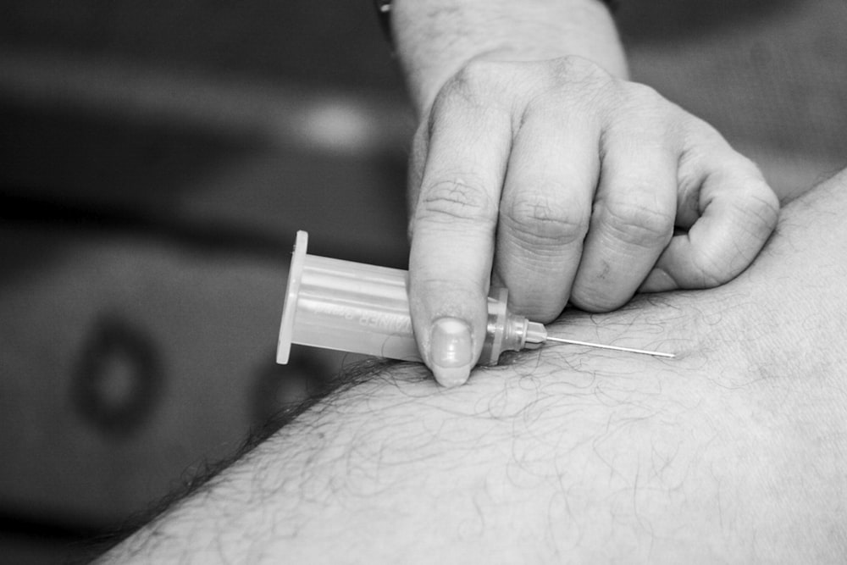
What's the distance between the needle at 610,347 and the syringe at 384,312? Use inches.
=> Approx. 2.1 inches
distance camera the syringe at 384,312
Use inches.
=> Approx. 11.2 inches
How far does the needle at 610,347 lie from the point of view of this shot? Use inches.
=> Approx. 11.1 inches
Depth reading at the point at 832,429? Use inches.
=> Approx. 10.4 inches
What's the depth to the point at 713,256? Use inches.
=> Approx. 11.6 inches
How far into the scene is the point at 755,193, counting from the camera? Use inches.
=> Approx. 11.7 inches
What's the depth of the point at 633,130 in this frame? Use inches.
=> Approx. 11.9 inches
